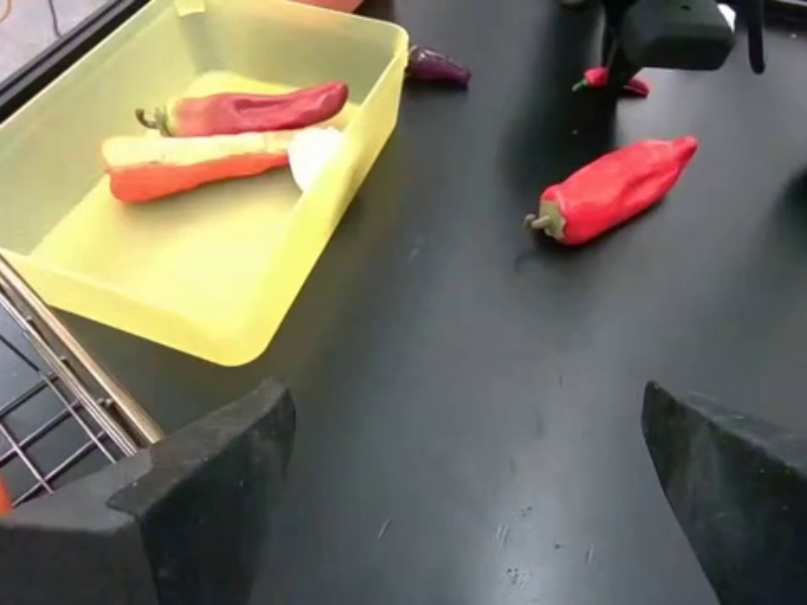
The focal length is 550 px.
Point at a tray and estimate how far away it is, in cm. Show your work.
Location: (180, 269)
Edges: (64, 72), (333, 229)
Size in pixels = √((333 − 64)² + (229 − 72)²) = 311 px
Physical size ≈ 19.1 cm
Depth = focal length × physical size / size in pixels = 550 × 19.1 / 311 = 33.8 cm
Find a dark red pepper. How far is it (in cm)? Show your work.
Location: (617, 185)
Edges: (598, 158), (630, 217)
Size in pixels = √((630 − 598)² + (217 − 158)²) = 67 px
Physical size ≈ 4.3 cm
Depth = focal length × physical size / size in pixels = 550 × 4.3 / 67 = 35.3 cm
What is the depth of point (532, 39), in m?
0.480
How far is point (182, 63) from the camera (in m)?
0.414
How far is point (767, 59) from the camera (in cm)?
47.4
